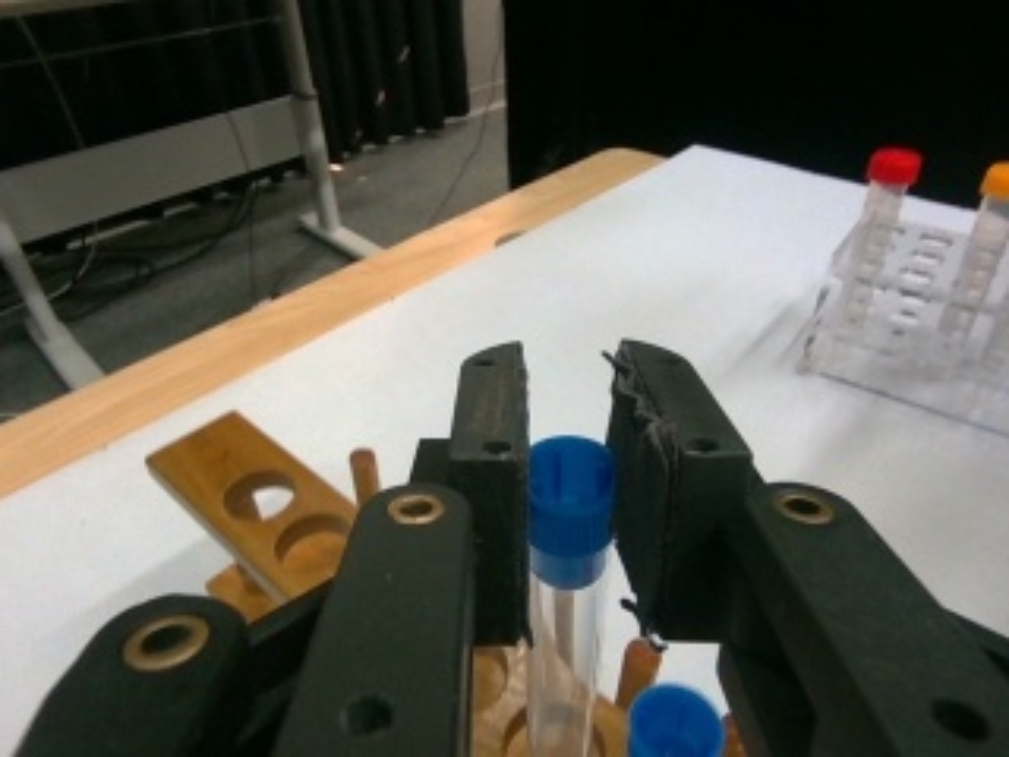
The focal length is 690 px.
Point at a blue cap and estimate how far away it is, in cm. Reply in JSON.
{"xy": [572, 462], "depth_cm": 9.3}
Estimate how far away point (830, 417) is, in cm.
36.6
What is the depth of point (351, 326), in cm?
45.4
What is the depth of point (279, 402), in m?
0.392
